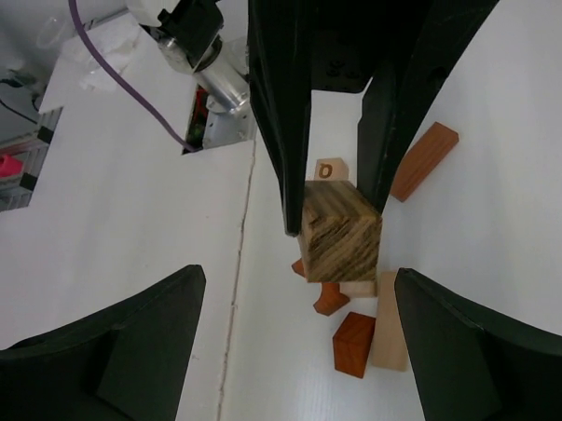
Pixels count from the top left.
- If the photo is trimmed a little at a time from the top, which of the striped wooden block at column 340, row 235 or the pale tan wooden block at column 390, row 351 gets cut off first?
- the striped wooden block
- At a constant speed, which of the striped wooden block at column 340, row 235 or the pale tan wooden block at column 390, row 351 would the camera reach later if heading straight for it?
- the pale tan wooden block
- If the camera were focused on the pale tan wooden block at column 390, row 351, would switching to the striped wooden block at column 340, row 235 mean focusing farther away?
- no
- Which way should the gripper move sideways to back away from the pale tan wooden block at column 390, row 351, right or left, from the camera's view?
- left
